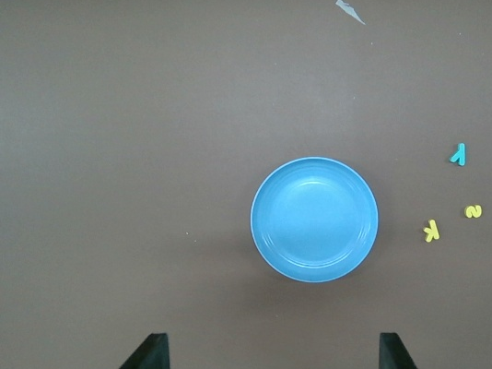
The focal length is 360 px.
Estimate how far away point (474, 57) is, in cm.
54.2
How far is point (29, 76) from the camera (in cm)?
55.4
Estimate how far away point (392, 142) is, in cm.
56.0
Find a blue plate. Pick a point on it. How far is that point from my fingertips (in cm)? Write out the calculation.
Where the fingertips would meet: at (275, 341), depth ≈ 16.4 cm
Blue plate: at (314, 220), depth ≈ 57.1 cm
Ahead = object depth − fingertip depth = 57.1 − 16.4 = 40.7 cm
Right of the fingertips ≈ 3.7 cm
Down from the fingertips ≈ -4.0 cm
Total distance = √(ahead² + right² + down²) = √(40.7² + 3.7² + (-4.0)²) = 41.1 cm
